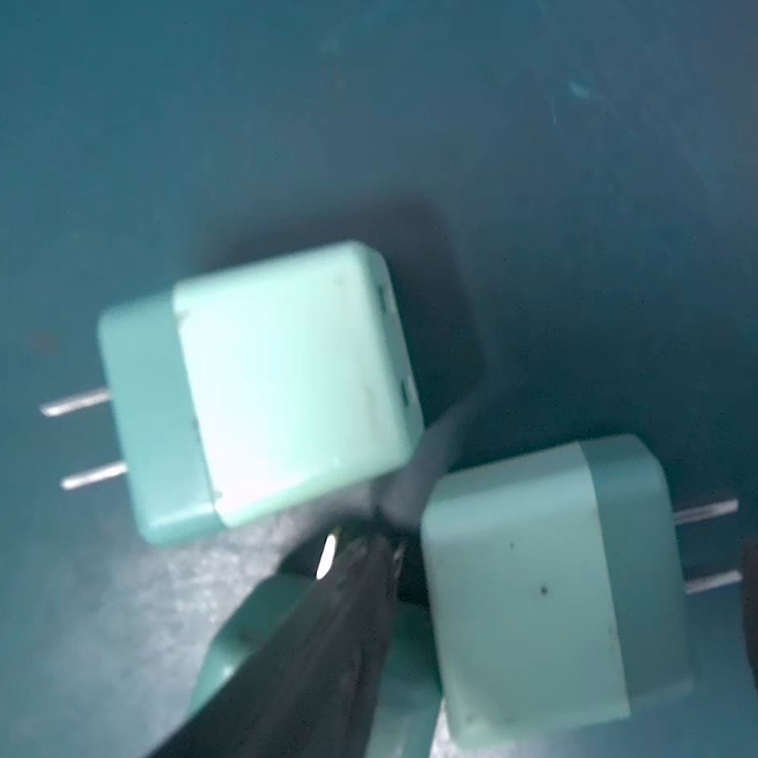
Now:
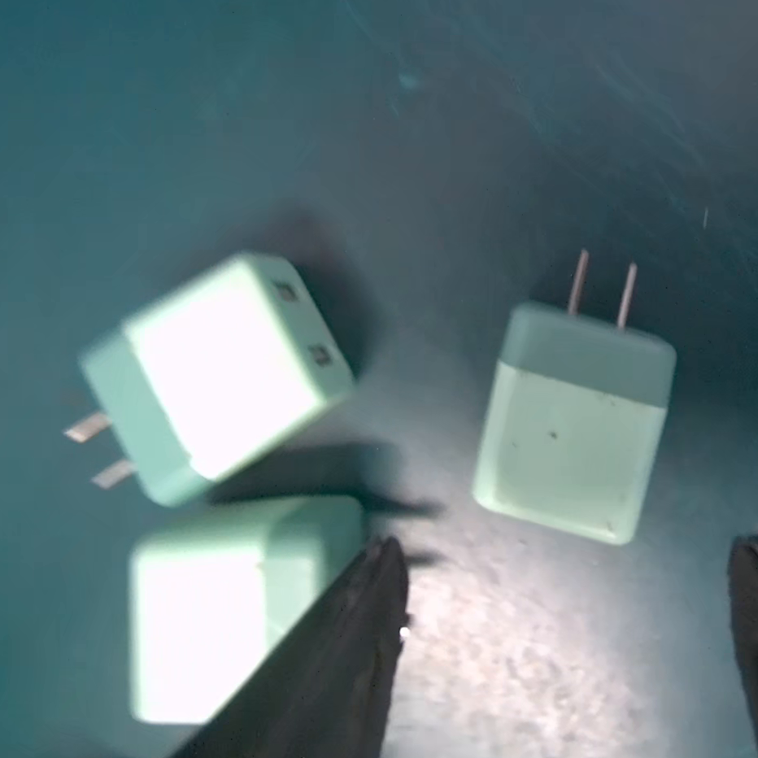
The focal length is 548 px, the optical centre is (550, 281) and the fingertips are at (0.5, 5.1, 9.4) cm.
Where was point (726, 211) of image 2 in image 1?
out of view
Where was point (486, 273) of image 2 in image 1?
[610, 339]
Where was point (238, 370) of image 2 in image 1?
[309, 391]
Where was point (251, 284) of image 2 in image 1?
[358, 284]
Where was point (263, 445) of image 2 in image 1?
[293, 492]
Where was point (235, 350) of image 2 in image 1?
[307, 361]
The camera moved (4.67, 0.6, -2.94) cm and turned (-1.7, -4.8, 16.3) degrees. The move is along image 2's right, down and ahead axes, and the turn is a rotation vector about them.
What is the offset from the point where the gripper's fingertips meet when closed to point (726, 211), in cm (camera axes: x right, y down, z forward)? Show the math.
Same point in image 1: out of view, so can't triangulate
Depth ~ 15.8 cm
Right of the camera = (x - centre x) * depth / focal length = (726 - 550) * 15.8 / 548 = 5.1 cm
Down from the camera = (y - centre y) * depth / focal length = (211 - 281) * 15.8 / 548 = -2.0 cm
From the fingertips = (right, down, depth) - fingertips = (5.1, -2.0, 15.8) - (0.5, 5.1, 9.4) = (4.6, -7.1, 6.4) cm
If I closed now, would that point be between the fingertips? no
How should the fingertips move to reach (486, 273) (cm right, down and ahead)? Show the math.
Same point in image 1: (610, 339)
Lens distortion: small
Without the rotation = (610, 339) rotated by (1.7, 4.8, -16.3) degrees = (668, 298)
Shift in x = 668 - 486 = 182 px
Pixels from centre = 668 - 550 = 118 px
Depth = (focal length * move right - pixels from centre * move ahead) / shift = (548 * 4.67 - 118 * (-2.94)) / 182 = (2559.16 - (-346.92)) / 182 = 2906.08 / 182 = 16.0 cm
Right of the camera = (x - centre x) * depth / focal length = (486 - 550) * 16.0 / 548 = -1.9 cm
Down from the camera = (y - centre y) * depth / focal length = (273 - 281) * 16.0 / 548 = -0.2 cm
From the fingertips = (right, down, depth) - fingertips = (-1.9, -0.2, 16.0) - (0.5, 5.1, 9.4) = (-2.4, -5.3, 6.6) cm
If I closed now, would that point be between the fingertips? no
